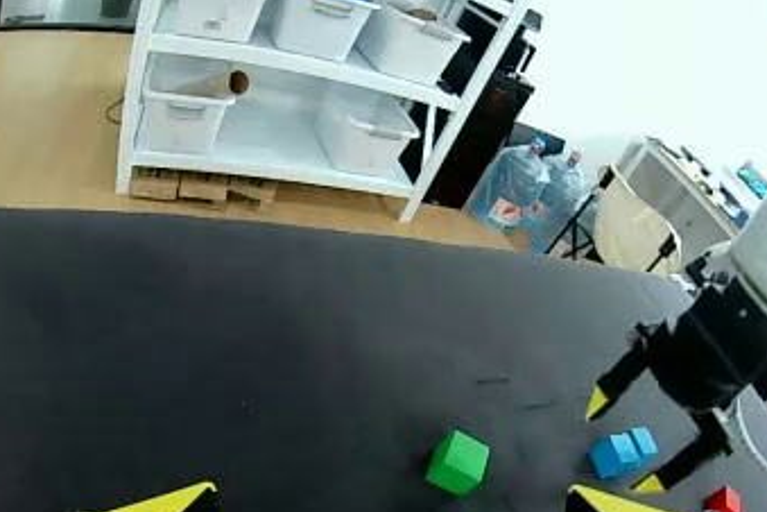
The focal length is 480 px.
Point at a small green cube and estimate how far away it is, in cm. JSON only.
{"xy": [455, 467], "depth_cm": 30.1}
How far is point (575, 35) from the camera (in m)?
2.002
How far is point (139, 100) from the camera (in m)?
1.190
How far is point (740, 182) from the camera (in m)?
2.498
